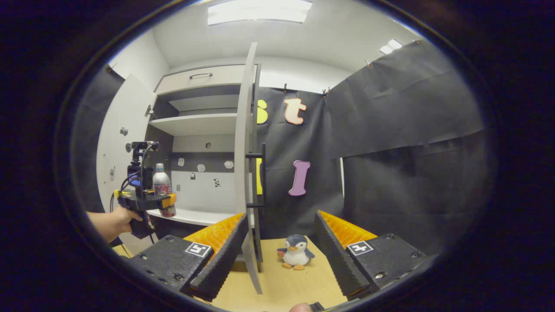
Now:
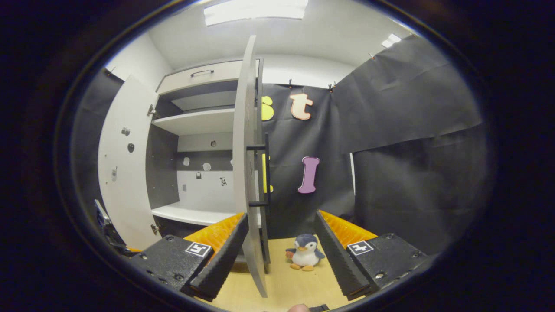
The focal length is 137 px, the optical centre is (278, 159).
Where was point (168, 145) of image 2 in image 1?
[164, 146]
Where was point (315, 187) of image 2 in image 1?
[305, 190]
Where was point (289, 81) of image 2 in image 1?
[284, 85]
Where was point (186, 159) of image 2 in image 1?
[181, 160]
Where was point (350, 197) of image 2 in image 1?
[340, 200]
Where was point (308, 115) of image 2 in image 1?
[300, 120]
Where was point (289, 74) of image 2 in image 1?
[285, 78]
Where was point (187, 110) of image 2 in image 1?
[183, 111]
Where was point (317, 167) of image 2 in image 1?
[307, 171]
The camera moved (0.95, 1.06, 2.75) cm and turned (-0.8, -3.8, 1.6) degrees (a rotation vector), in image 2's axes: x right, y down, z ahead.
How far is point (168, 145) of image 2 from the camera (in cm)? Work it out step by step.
Same point in image 1: (164, 146)
Lens distortion: too large to triangulate
Depth ≈ 54.5 cm
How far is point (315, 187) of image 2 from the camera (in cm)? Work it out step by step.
Same point in image 1: (305, 190)
Lens distortion: too large to triangulate
Depth ≈ 95.6 cm
